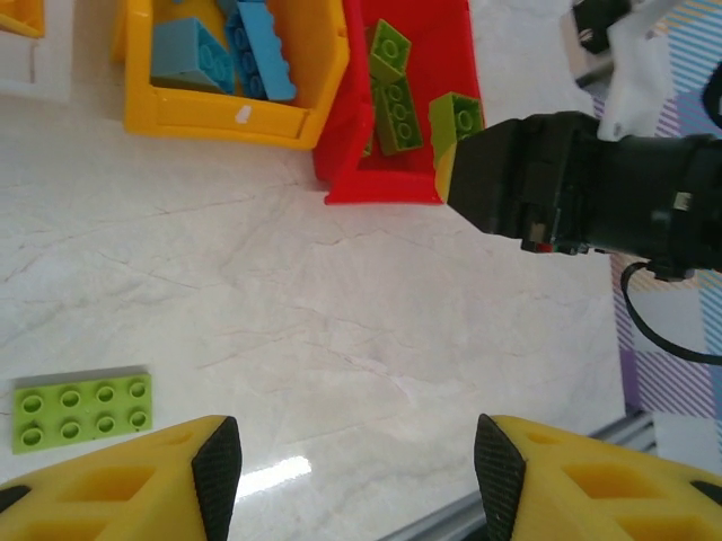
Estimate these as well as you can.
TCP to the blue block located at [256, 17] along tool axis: 26 cm
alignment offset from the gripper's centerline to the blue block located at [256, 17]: Left by 6 cm / up by 10 cm
